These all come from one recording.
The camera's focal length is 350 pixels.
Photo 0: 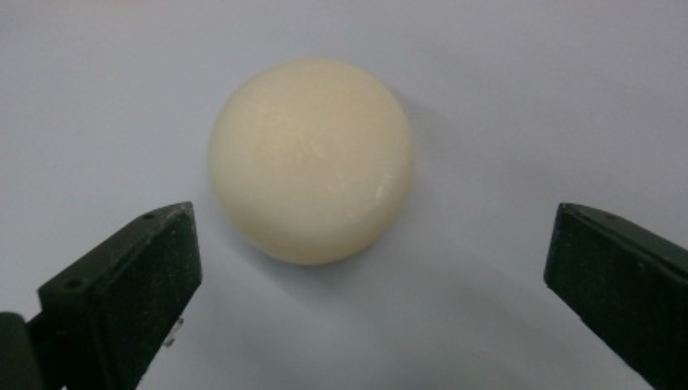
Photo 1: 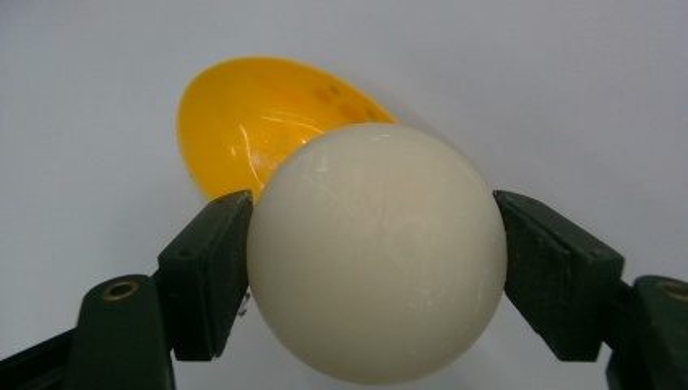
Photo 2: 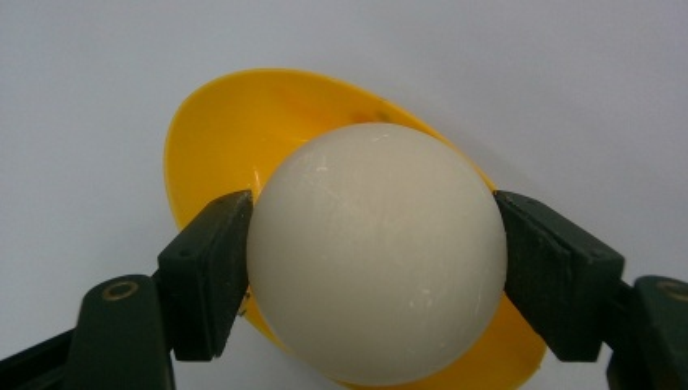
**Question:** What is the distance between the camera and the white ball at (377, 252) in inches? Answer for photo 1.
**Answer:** 3.1

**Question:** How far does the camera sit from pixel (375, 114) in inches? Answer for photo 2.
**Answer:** 4.6

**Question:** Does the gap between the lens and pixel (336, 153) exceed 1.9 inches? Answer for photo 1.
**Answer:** Yes

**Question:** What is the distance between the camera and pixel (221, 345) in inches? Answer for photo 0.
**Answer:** 4.8

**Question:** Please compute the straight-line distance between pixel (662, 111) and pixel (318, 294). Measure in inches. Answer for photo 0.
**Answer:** 5.7

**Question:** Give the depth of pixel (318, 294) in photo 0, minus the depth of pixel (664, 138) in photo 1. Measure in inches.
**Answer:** -2.3

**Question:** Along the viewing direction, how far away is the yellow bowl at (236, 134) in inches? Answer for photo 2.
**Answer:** 4.9

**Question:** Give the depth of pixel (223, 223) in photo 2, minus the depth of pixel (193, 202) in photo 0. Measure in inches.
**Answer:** -2.3

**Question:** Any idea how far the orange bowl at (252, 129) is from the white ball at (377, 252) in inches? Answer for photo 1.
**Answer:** 4.7

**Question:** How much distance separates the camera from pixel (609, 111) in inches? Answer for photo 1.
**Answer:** 7.5

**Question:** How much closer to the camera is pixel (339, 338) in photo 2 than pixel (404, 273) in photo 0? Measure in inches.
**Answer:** 1.8

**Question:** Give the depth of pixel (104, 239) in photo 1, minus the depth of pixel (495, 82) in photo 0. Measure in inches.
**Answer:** 2.5

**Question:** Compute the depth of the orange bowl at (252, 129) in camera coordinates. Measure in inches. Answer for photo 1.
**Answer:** 6.9

